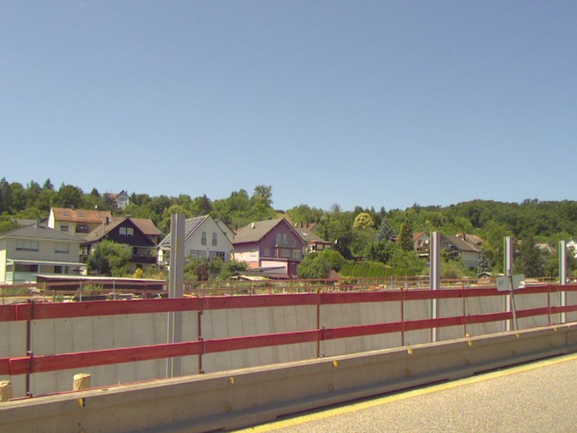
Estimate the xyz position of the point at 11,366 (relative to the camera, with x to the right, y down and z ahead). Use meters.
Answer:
(-14.56, 7.56, 30.04)

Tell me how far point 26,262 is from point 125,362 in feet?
140

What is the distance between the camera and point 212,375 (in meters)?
38.4

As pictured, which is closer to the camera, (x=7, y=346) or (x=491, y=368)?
(x=491, y=368)

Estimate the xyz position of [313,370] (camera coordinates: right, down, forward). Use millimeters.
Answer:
(1721, 10692, 43001)

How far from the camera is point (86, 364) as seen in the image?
32923 mm

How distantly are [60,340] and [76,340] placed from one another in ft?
3.01

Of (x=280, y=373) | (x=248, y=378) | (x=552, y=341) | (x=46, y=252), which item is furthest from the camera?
(x=46, y=252)

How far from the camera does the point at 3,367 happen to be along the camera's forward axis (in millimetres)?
29752

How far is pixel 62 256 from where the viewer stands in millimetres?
77416

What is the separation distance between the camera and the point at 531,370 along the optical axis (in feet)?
29.9

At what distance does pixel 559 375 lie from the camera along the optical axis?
8701 mm

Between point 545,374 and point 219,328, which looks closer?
point 545,374

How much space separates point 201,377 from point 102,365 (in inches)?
273

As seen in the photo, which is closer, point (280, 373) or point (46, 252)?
point (280, 373)

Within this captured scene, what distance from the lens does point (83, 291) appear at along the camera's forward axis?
33491 mm

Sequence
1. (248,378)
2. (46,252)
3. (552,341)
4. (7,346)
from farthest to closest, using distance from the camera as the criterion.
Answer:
(46,252) → (248,378) → (7,346) → (552,341)

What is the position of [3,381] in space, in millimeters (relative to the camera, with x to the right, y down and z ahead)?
(-14772, 8158, 29506)

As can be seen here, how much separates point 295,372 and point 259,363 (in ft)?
8.78

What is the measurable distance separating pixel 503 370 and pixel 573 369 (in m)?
1.21

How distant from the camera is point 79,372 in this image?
32474mm

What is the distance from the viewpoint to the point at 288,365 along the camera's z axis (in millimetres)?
42407

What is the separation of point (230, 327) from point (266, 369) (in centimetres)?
398
